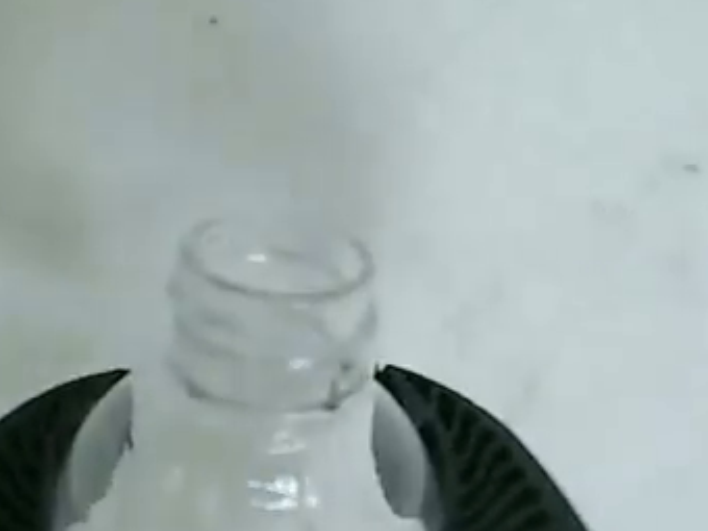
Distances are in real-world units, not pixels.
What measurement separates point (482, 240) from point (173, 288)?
0.046m

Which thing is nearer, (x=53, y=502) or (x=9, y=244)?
(x=53, y=502)

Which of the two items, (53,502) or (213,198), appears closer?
(53,502)

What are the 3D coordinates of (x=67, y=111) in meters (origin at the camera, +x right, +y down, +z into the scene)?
(-0.039, -0.021, 0.127)

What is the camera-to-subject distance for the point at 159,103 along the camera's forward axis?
0.128 meters

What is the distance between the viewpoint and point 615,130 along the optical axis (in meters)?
0.129

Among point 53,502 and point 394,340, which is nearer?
point 53,502

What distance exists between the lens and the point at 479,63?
125mm

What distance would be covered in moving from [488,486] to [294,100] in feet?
0.186

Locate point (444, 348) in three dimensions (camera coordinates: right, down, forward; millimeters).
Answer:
(14, 13, 146)

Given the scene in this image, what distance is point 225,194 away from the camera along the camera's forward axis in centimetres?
13.5

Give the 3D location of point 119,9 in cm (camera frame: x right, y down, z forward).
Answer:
(-3.1, -3.4, 12.2)

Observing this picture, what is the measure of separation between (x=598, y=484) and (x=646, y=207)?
0.167ft

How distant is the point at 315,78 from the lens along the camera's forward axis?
126 mm

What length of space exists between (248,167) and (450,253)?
0.032 metres

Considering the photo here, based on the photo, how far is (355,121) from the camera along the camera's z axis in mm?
129

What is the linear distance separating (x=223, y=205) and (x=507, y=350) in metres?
0.049

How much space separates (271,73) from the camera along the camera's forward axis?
0.415 feet

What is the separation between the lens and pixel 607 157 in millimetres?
131

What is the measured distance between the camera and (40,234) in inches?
5.35

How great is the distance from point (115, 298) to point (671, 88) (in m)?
0.084
